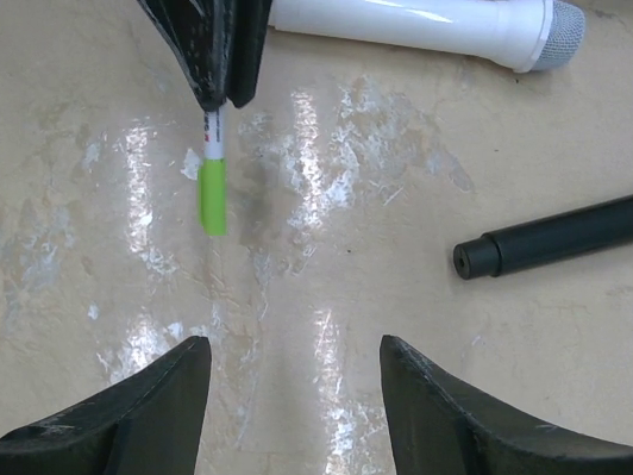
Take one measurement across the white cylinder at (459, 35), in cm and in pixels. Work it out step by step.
Physical size ≈ 15.5 cm
Opposite edges: (318, 35), (547, 35)
Size in pixels = 547 - 318 = 229 px
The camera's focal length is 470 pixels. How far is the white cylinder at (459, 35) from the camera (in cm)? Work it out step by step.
Depth = focal length · physical size / size in pixels = 470 · 15.5 / 229 = 31.8 cm
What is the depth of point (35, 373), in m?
0.291
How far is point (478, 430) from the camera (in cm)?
7.8
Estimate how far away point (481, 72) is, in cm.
35.0
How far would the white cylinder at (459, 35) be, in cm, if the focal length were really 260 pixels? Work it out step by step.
Depth = focal length · physical size / size in pixels = 260 · 15.5 / 229 = 17.6 cm
